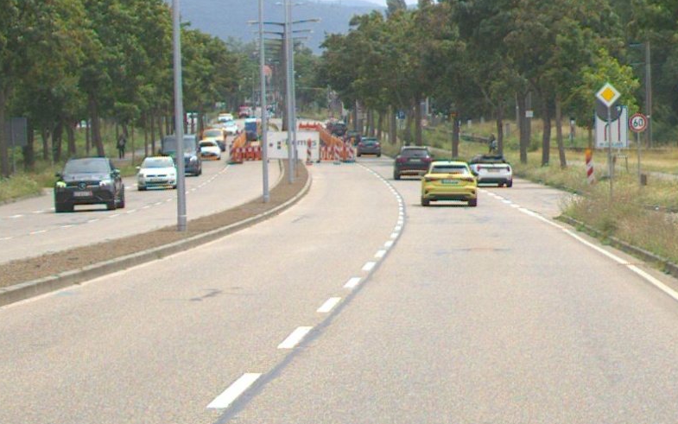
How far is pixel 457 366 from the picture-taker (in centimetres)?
2096

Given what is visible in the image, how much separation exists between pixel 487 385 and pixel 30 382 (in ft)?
9.73

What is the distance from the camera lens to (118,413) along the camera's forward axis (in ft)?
56.5

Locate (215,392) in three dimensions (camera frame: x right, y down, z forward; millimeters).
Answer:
(-775, 1125, 18655)

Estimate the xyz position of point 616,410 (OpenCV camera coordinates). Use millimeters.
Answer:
(1628, 1162, 17350)

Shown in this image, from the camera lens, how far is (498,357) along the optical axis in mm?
21922

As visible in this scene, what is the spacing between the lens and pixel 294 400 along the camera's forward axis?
1799 centimetres

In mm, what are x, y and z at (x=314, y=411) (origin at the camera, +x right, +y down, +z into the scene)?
(-141, 1155, 17309)

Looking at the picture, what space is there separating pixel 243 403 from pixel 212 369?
2294 millimetres

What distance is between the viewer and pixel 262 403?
58.2 feet

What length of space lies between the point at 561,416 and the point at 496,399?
3.56 feet

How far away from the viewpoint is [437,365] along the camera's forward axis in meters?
21.0

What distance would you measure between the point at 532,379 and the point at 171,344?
15.1 ft

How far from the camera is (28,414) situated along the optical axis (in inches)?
676

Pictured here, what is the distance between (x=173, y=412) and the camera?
17252 millimetres

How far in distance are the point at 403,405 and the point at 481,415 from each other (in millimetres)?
924

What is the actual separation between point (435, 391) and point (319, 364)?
7.62ft

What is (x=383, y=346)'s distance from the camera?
23245 millimetres
